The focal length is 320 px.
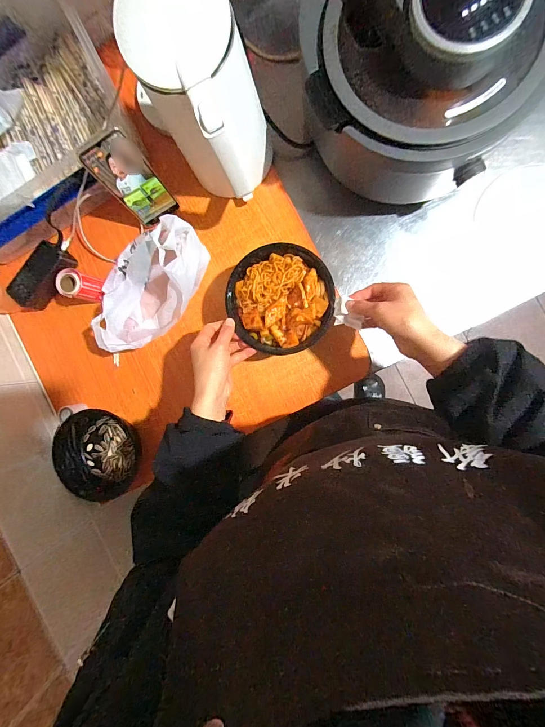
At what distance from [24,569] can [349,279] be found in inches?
28.14

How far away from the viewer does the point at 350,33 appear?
1.306 ft

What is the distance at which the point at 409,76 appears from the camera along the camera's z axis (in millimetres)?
389

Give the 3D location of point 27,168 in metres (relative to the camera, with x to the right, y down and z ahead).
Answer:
(-0.446, -0.356, 0.578)

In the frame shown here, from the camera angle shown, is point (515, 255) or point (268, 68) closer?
point (515, 255)

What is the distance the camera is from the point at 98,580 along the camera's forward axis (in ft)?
1.891

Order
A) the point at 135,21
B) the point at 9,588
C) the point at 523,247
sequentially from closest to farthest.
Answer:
the point at 135,21, the point at 9,588, the point at 523,247

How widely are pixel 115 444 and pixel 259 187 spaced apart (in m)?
0.579

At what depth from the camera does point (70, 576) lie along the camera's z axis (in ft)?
1.782

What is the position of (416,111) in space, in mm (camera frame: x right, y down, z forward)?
(184, -322, 405)

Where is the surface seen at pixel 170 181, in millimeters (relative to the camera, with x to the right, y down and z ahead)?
(-205, -366, 638)

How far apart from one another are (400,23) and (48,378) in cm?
81.8

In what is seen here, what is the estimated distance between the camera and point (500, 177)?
0.549 metres

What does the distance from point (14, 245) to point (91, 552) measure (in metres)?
0.595

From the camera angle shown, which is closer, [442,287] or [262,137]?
[262,137]

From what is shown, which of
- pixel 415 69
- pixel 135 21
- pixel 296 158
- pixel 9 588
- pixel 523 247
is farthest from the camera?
pixel 296 158

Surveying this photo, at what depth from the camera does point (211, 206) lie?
0.603 m

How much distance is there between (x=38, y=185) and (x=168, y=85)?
365 millimetres

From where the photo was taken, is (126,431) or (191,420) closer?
(191,420)

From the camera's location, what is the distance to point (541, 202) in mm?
547

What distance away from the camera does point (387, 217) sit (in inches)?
22.75

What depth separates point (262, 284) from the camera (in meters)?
0.506

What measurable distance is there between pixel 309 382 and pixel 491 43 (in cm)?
48.0
